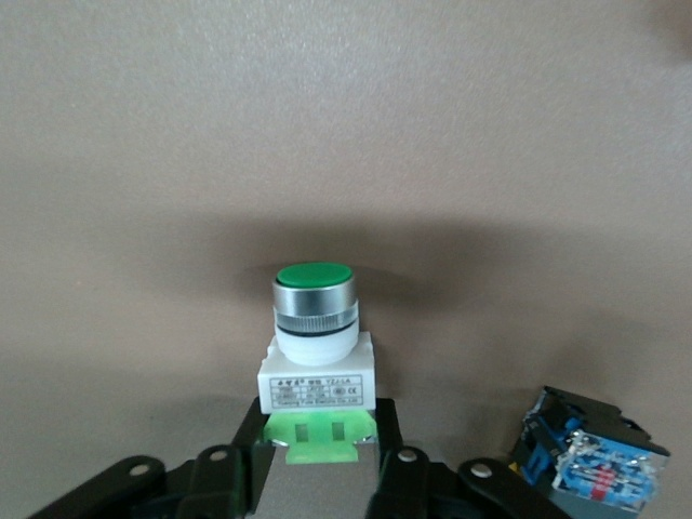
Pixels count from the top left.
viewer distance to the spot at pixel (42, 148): 138 millimetres
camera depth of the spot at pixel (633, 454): 139 millimetres
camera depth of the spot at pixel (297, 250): 148 millimetres
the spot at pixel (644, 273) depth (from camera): 151 millimetres
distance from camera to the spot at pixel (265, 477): 149 millimetres
